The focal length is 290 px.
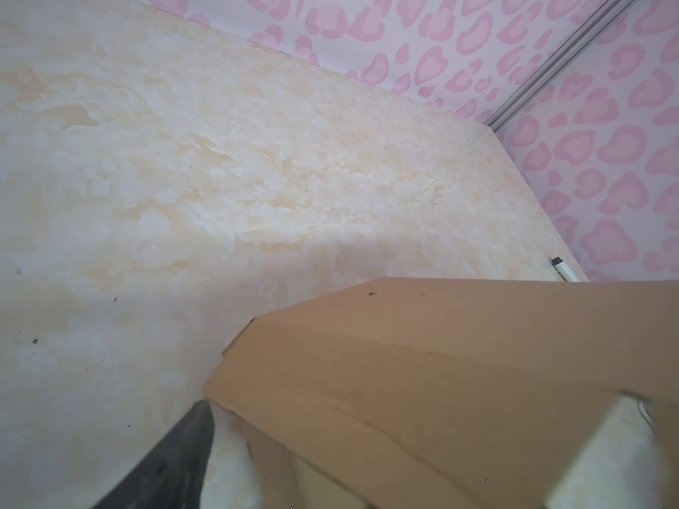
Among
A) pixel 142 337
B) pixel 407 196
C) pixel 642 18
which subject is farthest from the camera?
pixel 642 18

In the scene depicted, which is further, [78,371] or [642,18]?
[642,18]

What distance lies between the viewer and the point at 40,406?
156 millimetres

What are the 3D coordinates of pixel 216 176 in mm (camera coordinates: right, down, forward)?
(-132, -77, 292)

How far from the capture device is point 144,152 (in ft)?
0.864

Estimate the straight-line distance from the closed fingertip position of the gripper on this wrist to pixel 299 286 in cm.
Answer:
19.2

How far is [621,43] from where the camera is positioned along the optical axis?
2.065 ft

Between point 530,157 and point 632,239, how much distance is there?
0.883ft

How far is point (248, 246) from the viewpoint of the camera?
10.75 inches

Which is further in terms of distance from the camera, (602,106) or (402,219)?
(602,106)

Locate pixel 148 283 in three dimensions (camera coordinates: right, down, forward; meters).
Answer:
(-0.152, 0.022, 0.215)

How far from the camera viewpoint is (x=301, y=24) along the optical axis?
47.6 cm

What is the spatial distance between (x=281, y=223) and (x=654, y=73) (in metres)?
0.776

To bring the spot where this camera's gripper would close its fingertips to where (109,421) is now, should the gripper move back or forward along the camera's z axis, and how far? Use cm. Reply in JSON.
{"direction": "forward", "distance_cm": 7.5}

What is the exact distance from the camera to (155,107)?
295mm

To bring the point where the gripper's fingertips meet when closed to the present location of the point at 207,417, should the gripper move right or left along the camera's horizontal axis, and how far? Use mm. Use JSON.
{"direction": "left", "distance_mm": 33}

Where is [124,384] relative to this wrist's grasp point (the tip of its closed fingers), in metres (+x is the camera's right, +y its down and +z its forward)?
(-0.136, 0.031, 0.087)

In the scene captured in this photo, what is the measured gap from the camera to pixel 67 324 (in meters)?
0.178

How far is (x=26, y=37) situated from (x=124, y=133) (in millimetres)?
135

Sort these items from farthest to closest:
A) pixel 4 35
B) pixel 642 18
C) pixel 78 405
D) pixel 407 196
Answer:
pixel 642 18 > pixel 407 196 > pixel 4 35 > pixel 78 405

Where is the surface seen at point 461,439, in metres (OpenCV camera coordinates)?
(0.029, 0.042, 0.072)

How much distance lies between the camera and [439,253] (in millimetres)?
419

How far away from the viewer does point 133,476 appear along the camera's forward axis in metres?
0.060

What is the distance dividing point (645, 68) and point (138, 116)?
88.5 centimetres

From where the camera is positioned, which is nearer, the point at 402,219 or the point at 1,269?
the point at 1,269

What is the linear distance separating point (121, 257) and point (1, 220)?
7.9 cm

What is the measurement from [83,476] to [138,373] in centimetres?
5.5
